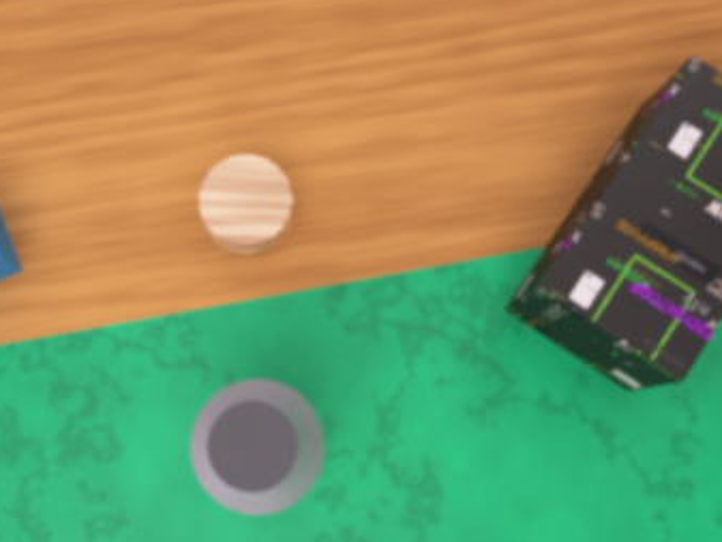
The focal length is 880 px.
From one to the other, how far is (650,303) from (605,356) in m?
0.041

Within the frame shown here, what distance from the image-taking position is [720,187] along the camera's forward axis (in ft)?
1.370

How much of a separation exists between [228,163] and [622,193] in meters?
0.188

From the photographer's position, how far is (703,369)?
468 millimetres

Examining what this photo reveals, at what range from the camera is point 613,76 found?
497 millimetres

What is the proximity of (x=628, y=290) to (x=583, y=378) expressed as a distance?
73mm

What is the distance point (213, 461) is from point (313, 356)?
172 millimetres

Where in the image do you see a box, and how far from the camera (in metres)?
[669,228], 0.412 metres

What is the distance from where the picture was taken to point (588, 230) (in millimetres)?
409

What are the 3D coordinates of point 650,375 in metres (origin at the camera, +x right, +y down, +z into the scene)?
(0.131, 0.048, 0.419)

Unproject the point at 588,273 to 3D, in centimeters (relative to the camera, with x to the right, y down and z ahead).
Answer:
(10.0, 0.1, 40.5)

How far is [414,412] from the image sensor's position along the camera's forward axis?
1.482 feet

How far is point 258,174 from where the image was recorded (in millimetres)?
447

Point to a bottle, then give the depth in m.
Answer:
[258,446], 0.286 m

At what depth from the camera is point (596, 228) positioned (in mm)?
409

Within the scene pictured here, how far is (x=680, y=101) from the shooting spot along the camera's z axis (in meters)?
0.424

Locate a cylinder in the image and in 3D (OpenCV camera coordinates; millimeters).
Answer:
(245, 204), at (-59, -33, 444)
